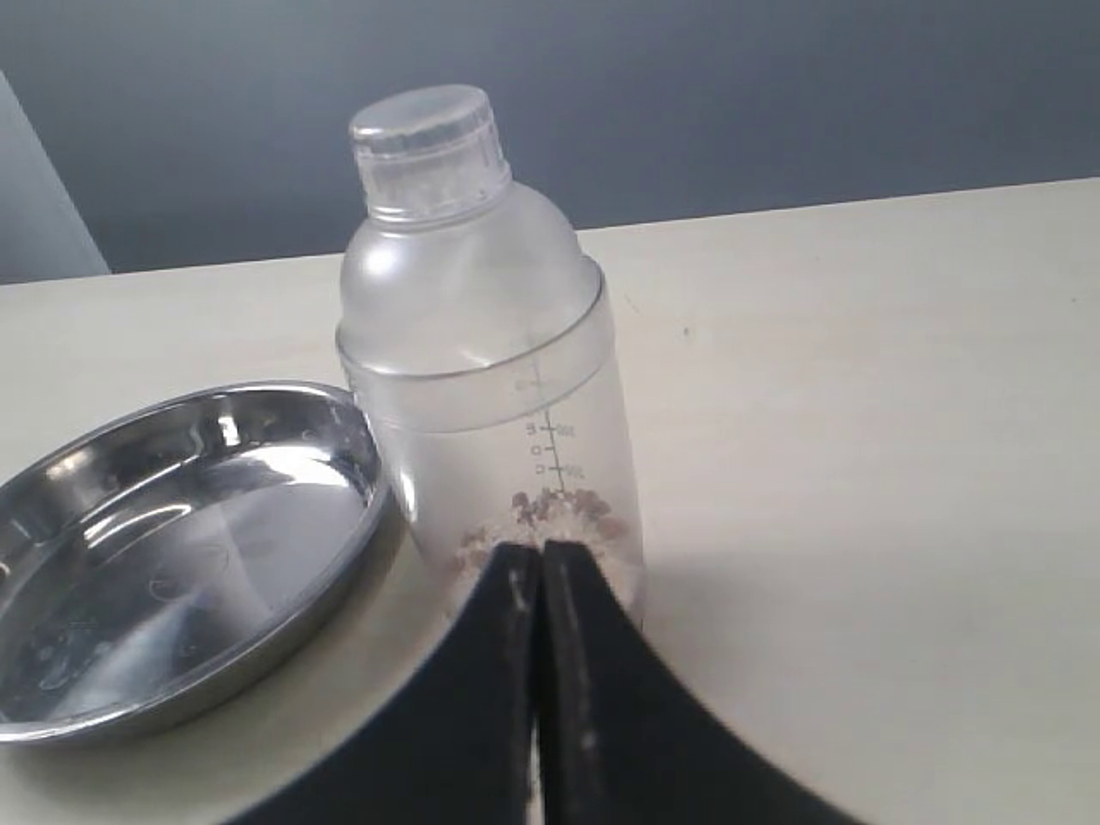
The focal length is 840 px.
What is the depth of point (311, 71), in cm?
92.2
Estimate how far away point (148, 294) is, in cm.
68.5
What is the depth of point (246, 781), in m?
0.288
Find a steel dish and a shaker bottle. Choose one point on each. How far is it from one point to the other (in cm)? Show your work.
Steel dish: at (174, 542), depth ≈ 40.4 cm
Shaker bottle: at (485, 361), depth ≈ 22.1 cm
Gap across the image ≈ 18.0 cm
Depth gap = 40.4 - 22.1 = 18.3 cm
Distance = √(gap across the image² + depth gap²) = √(18.0² + 18.3²) = 25.7 cm
